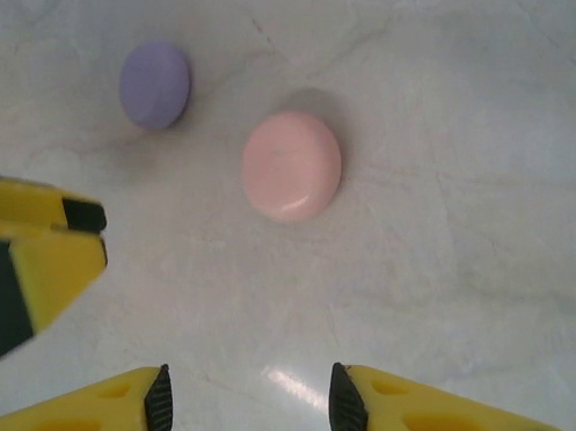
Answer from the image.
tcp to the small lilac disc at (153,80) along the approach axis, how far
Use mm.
189 millimetres
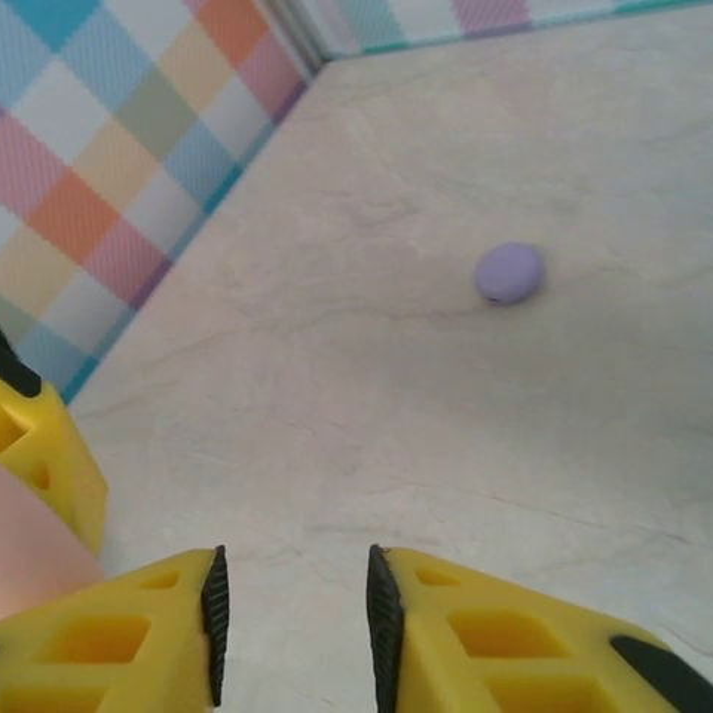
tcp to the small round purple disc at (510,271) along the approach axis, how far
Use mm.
344 millimetres
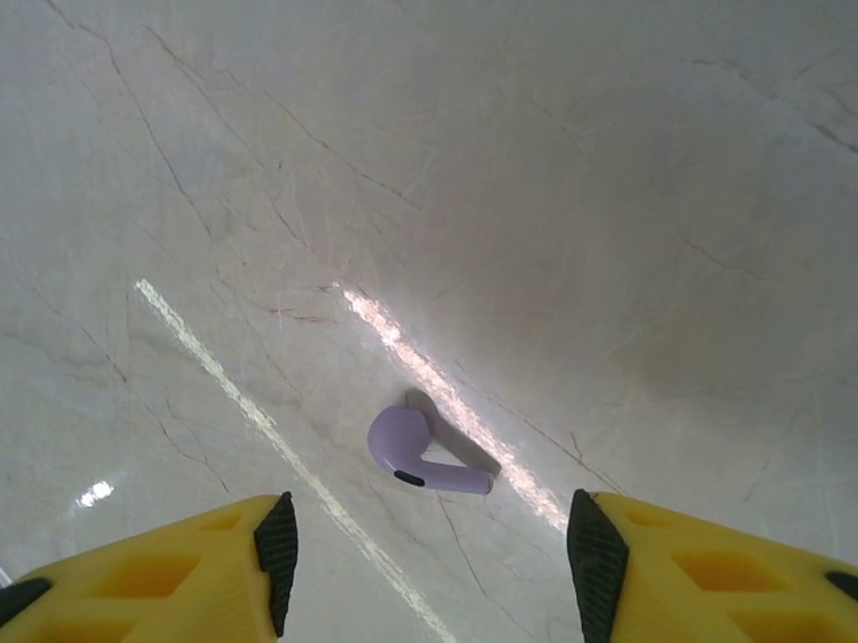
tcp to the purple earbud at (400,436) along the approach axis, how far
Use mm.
36 millimetres
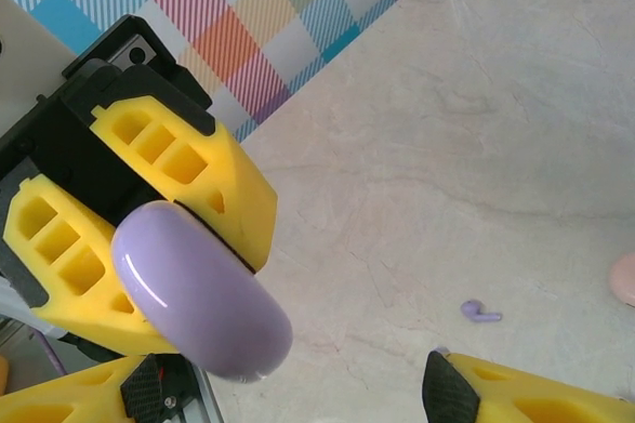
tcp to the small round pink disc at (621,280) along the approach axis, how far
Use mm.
204 millimetres
